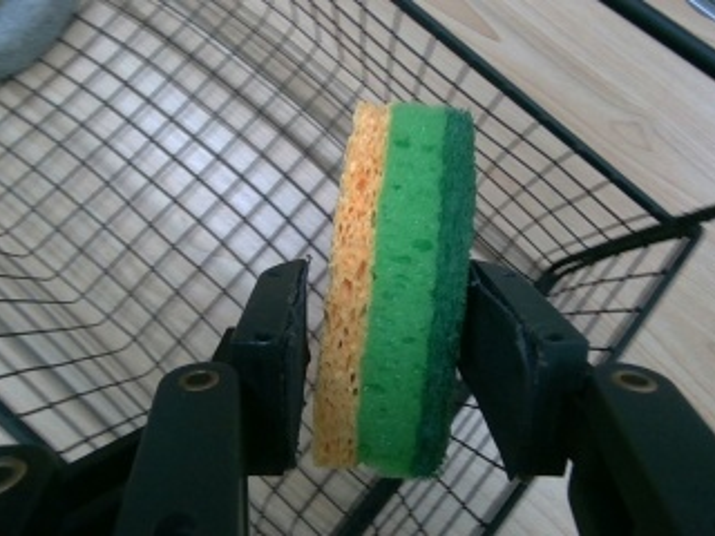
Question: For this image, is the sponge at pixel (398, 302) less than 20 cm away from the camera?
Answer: Yes.

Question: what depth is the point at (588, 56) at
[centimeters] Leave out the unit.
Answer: 22.3

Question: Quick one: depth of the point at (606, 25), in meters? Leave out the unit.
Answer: 0.227

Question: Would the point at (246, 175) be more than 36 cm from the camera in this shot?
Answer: No.

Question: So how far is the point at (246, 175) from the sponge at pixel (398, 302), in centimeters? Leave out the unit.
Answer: 13.8

